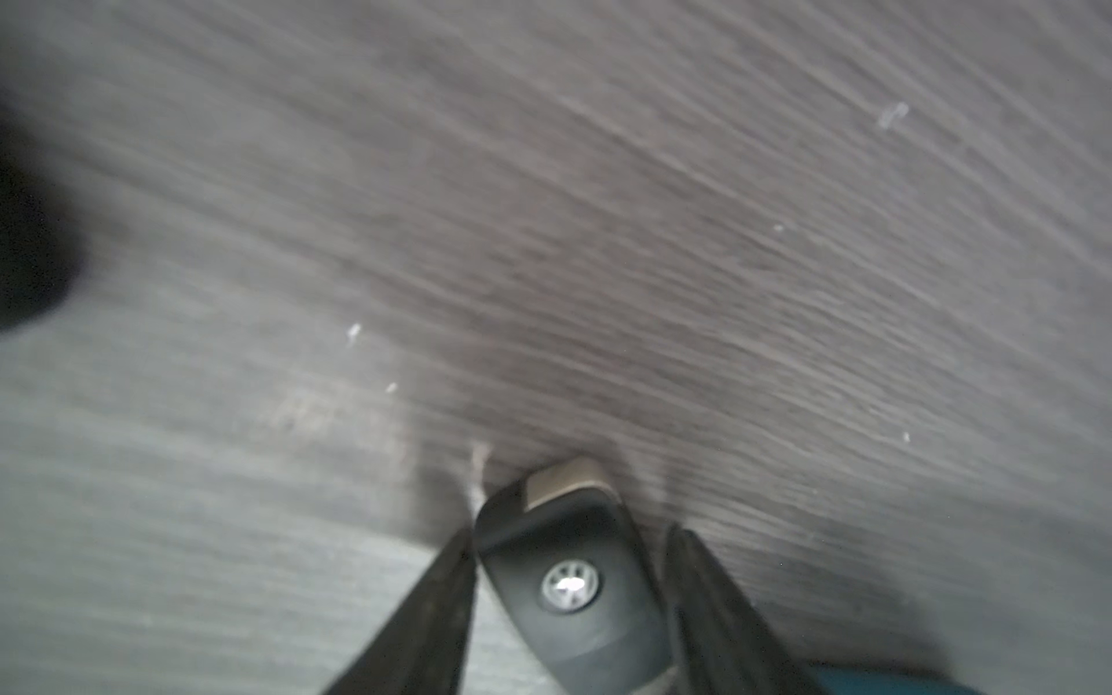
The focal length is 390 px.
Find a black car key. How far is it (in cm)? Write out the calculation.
Position in the image: (558, 541)
Edge pixels: (511, 618), (644, 549)
Span in the image = sqrt((644 - 511)^2 + (618 - 549)^2) = 150 px
Physical span: about 3.2 cm
Depth = focal length * physical span / span in the image = 390 * 3.2 / 150 = 8.3 cm
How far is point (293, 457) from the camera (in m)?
0.082
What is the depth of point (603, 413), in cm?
8.8
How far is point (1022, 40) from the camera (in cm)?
7.4
